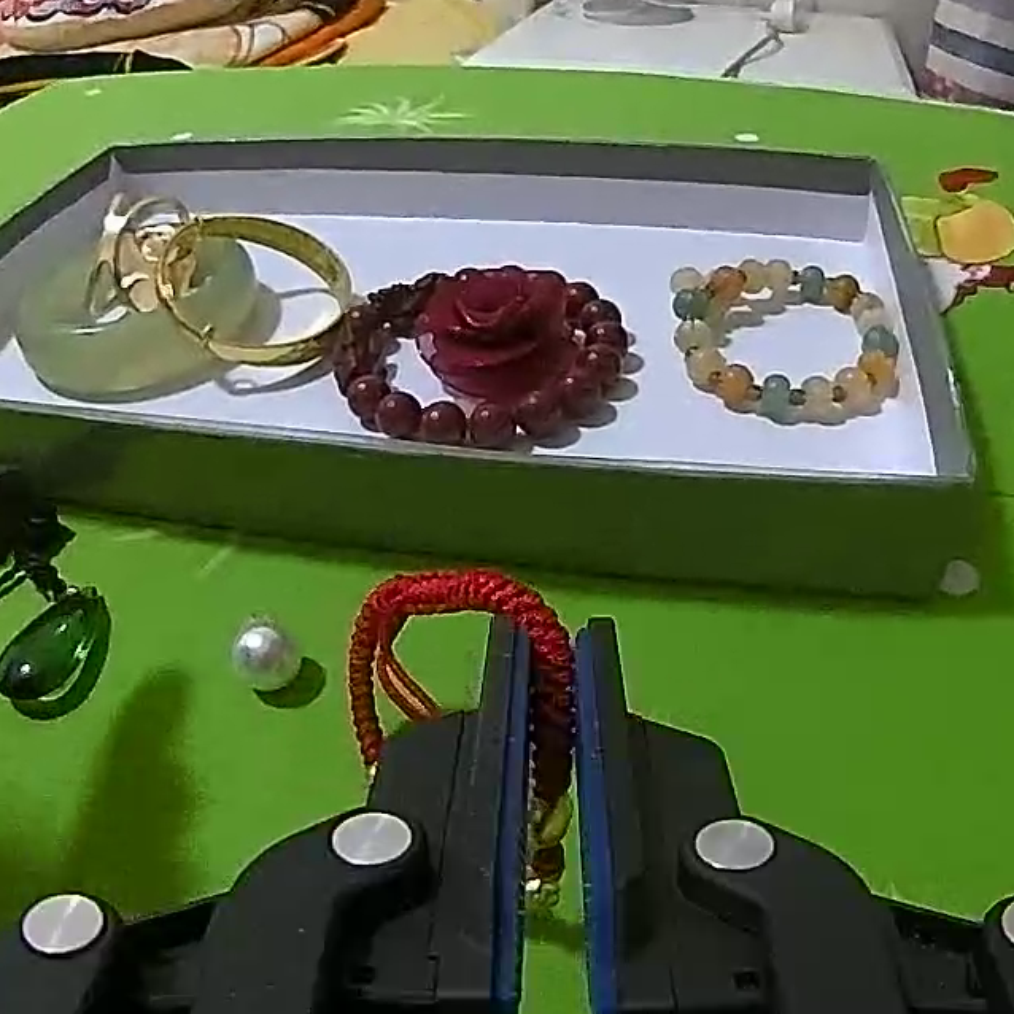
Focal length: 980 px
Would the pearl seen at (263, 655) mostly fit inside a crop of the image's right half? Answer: no
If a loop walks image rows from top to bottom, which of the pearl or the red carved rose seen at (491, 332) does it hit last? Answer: the pearl
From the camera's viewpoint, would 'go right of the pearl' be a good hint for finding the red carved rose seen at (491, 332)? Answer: yes
